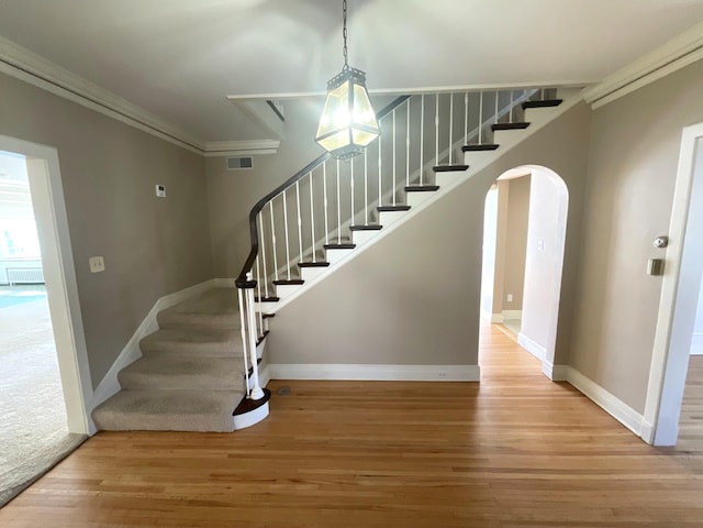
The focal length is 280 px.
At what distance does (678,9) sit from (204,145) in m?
4.33

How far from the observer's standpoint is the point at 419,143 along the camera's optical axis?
3.68 m

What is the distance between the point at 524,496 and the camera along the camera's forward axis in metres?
1.67

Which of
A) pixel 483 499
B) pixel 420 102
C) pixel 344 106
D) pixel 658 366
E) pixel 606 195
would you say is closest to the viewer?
pixel 344 106

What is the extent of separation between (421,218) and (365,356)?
1556mm

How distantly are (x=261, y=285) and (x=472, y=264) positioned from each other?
2.52 metres

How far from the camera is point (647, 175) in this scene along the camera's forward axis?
6.76ft

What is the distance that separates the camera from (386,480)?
5.90ft

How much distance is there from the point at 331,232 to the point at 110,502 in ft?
10.1

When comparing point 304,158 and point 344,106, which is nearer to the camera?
point 344,106

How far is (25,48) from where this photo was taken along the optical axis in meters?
1.70

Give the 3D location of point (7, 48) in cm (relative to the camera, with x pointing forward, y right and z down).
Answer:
(165, -201, -125)

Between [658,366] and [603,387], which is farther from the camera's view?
[603,387]

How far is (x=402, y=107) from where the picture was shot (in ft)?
11.8

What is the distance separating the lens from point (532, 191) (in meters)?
3.50

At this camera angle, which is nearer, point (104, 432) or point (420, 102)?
point (104, 432)

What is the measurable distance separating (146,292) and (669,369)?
172 inches

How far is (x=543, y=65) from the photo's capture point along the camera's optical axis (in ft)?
6.79

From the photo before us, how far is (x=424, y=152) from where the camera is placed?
3.66 m

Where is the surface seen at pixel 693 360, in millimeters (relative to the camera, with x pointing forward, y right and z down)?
(3316, 4025, 1131)

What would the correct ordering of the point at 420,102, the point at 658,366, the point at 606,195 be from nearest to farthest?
the point at 658,366 < the point at 606,195 < the point at 420,102

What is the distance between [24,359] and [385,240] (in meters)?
4.59

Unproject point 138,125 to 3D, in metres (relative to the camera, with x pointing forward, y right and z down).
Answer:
(2.72, -2.05, -1.33)
